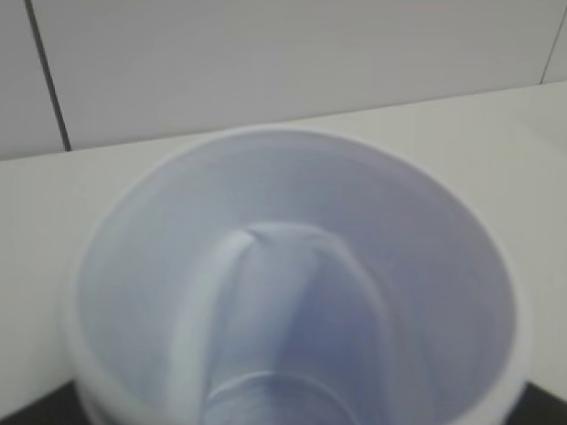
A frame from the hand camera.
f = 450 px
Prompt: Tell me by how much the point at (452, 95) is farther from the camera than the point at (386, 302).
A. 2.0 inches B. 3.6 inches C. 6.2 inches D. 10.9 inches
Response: D.

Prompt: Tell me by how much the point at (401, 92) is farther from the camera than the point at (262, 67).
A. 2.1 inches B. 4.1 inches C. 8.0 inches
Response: A.

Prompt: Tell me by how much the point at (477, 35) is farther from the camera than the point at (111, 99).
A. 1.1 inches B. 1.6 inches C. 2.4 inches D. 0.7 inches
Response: C.

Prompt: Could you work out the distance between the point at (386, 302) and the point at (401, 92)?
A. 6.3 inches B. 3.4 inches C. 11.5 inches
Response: C.

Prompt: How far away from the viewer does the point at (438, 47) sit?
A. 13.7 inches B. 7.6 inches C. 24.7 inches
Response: A.

